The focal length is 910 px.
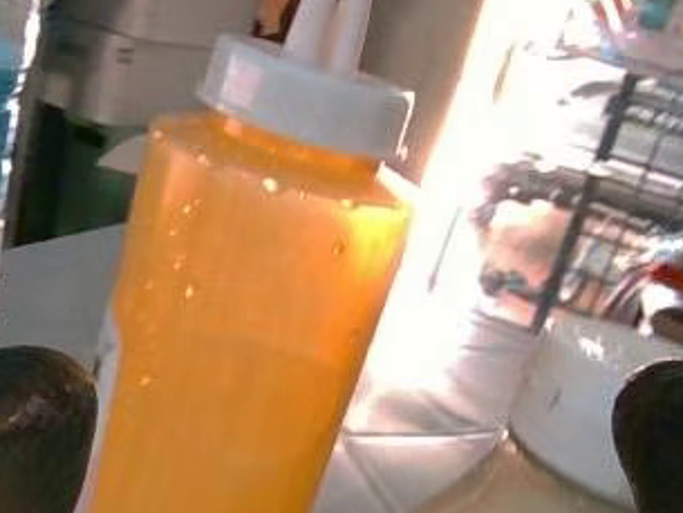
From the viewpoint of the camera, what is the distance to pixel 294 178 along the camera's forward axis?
0.547ft

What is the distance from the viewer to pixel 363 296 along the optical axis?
17.5 cm

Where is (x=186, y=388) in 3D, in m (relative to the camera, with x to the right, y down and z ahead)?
(-0.030, 0.026, 0.174)

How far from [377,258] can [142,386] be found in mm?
53

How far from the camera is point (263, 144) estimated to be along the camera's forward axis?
17.7cm

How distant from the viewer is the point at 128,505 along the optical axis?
182 mm

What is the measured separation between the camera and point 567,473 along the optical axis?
0.160m

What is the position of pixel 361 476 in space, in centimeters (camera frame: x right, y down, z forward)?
(0.9, 9.7, 39.7)

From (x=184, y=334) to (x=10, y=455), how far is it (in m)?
0.101

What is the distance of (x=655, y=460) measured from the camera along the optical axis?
91 millimetres

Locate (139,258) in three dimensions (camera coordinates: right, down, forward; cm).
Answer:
(-4.0, 0.1, 17.8)

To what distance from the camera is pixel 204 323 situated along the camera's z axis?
170 mm

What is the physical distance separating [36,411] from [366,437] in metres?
0.368

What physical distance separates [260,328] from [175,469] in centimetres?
3.5

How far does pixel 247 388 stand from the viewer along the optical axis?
0.174 m

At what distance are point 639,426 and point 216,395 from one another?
96 millimetres

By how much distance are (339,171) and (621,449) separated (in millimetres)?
89

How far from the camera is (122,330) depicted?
18.1 cm
